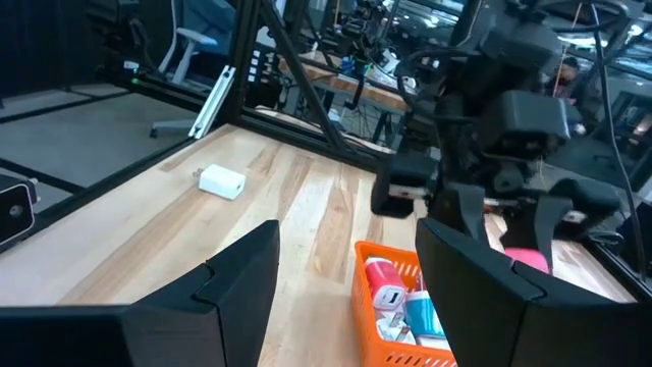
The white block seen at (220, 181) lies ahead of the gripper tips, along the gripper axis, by 11 inches.
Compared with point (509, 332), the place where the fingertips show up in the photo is higher.
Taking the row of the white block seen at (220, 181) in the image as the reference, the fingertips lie below it.
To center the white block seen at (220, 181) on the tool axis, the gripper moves 5 inches left and 4 inches down.
